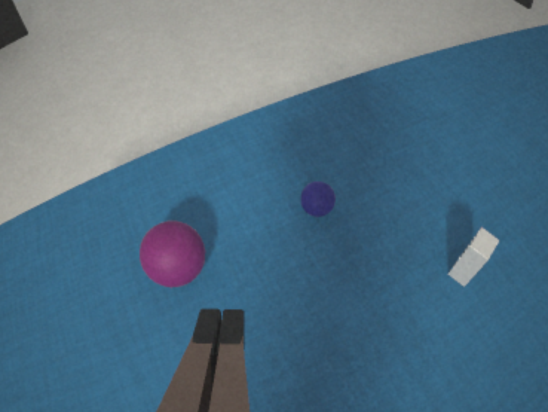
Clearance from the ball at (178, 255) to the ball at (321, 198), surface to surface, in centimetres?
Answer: 9.6 cm
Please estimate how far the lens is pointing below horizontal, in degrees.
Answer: 55°
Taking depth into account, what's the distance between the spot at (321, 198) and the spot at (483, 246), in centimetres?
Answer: 14.6 cm
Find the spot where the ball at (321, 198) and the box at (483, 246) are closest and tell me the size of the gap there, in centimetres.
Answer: 12.2 cm
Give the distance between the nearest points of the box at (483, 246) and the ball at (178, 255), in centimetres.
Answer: 21.5 cm
